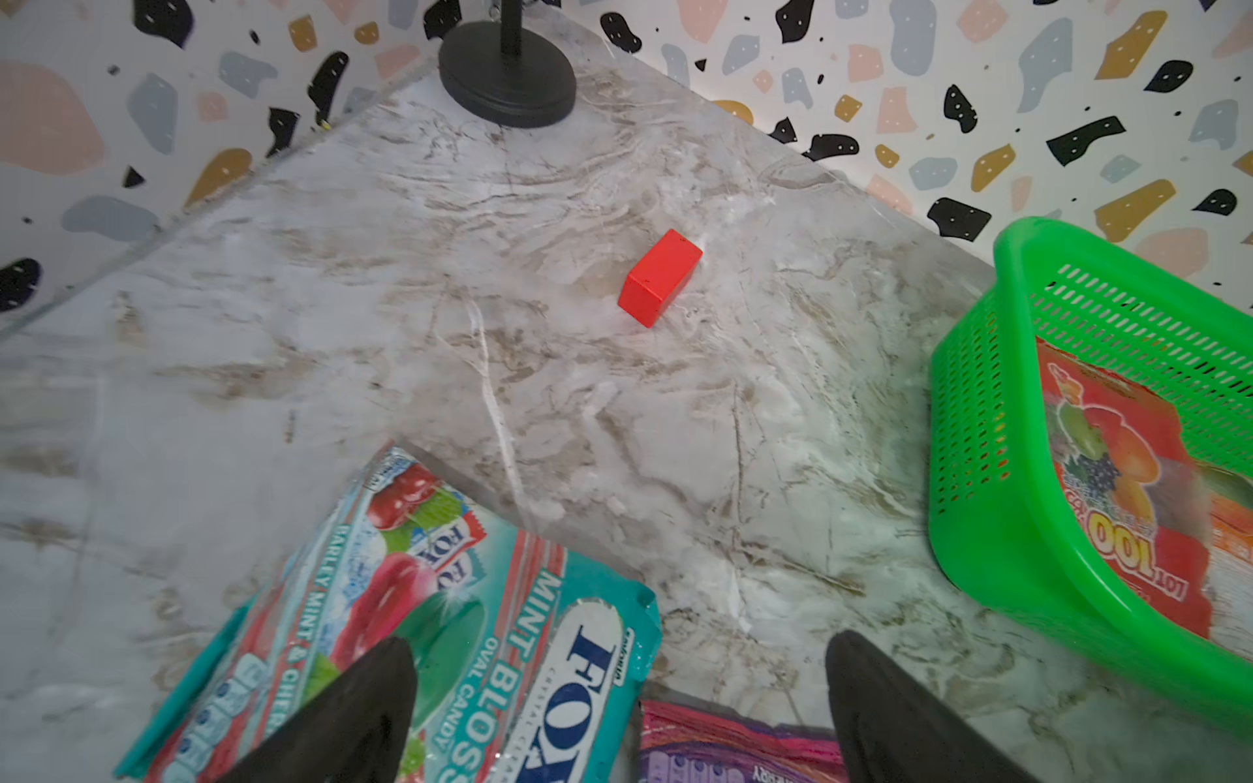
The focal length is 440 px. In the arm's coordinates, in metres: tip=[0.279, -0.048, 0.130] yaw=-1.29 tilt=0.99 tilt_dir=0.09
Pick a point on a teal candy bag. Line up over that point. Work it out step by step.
Teal candy bag: pixel (532, 634)
Going straight down, the gripper lands at: (555, 660)
Gap right in the image ≈ -0.010 m
Gap up in the image ≈ 0.008 m
Image right, in the arm's axes = (cos(yaw), sin(yaw)) = (cos(-1.29), sin(-1.29)) = (0.277, -0.961)
Image up, in the arm's axes = (-sin(yaw), cos(yaw)) = (0.961, 0.277)
Move = gap right × image right + gap up × image up = -0.010 × (0.277, -0.961) + 0.008 × (0.961, 0.277) = (0.005, 0.012) m
Goal = tip + move = (0.279, -0.048) + (0.005, 0.012) = (0.284, -0.036) m
Length of the move = √(0.005² + 0.012²) = 0.013 m
Lined up to begin with (within 0.02 m)? 0.013 < 0.02, so yes
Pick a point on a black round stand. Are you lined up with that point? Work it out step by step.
Black round stand: pixel (506, 74)
Going straight down, the gripper lands at: (555, 660)
Gap right in the image ≈ -0.062 m
Gap up in the image ≈ 0.378 m
Image right, in the arm's axes = (cos(yaw), sin(yaw)) = (cos(-1.29), sin(-1.29)) = (0.277, -0.961)
Image up, in the arm's axes = (-sin(yaw), cos(yaw)) = (0.961, 0.277)
Move = gap right × image right + gap up × image up = -0.062 × (0.277, -0.961) + 0.378 × (0.961, 0.277) = (0.346, 0.164) m
Goal = tip + move = (0.279, -0.048) + (0.346, 0.164) = (0.625, 0.116) m
Length of the move = √(0.346² + 0.164²) = 0.383 m
Lined up (within 0.02 m)? 0.383 ≥ 0.02, so no
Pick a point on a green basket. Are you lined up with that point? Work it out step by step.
Green basket: pixel (1077, 291)
Going straight down, the gripper lands at: (555, 660)
Gap right in the image ≈ 0.339 m
Gap up in the image ≈ 0.207 m
Image right, in the arm's axes = (cos(yaw), sin(yaw)) = (cos(-1.29), sin(-1.29)) = (0.277, -0.961)
Image up, in the arm's axes = (-sin(yaw), cos(yaw)) = (0.961, 0.277)
Move = gap right × image right + gap up × image up = 0.339 × (0.277, -0.961) + 0.207 × (0.961, 0.277) = (0.293, -0.268) m
Goal = tip + move = (0.279, -0.048) + (0.293, -0.268) = (0.572, -0.316) m
Length of the move = √(0.293² + (-0.268)²) = 0.397 m
Lined up (within 0.02 m)? 0.397 ≥ 0.02, so no
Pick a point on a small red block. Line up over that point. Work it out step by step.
Small red block: pixel (658, 275)
Going straight down, the gripper lands at: (555, 660)
Gap right in the image ≈ 0.051 m
Gap up in the image ≈ 0.200 m
Image right, in the arm's axes = (cos(yaw), sin(yaw)) = (cos(-1.29), sin(-1.29)) = (0.277, -0.961)
Image up, in the arm's axes = (-sin(yaw), cos(yaw)) = (0.961, 0.277)
Move = gap right × image right + gap up × image up = 0.051 × (0.277, -0.961) + 0.200 × (0.961, 0.277) = (0.206, 0.006) m
Goal = tip + move = (0.279, -0.048) + (0.206, 0.006) = (0.485, -0.042) m
Length of the move = √(0.206² + 0.006²) = 0.206 m
Lined up to begin with (within 0.02 m)? 0.206 ≥ 0.02, so no
